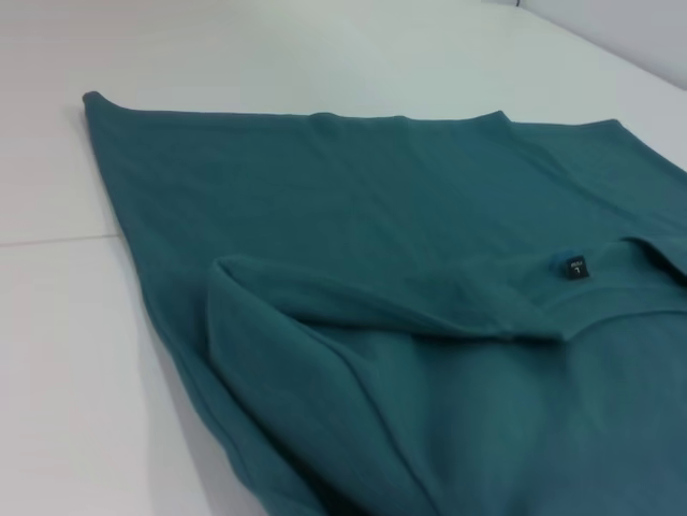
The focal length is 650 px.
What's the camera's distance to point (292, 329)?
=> The range from the camera to point (292, 329) is 0.297 m.
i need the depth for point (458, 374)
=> In this image, the depth of point (458, 374) is roughly 0.317 m.
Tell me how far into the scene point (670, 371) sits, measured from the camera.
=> The depth at point (670, 371) is 0.360 m.
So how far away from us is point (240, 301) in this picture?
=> The z-distance from the camera to point (240, 301) is 0.308 m.
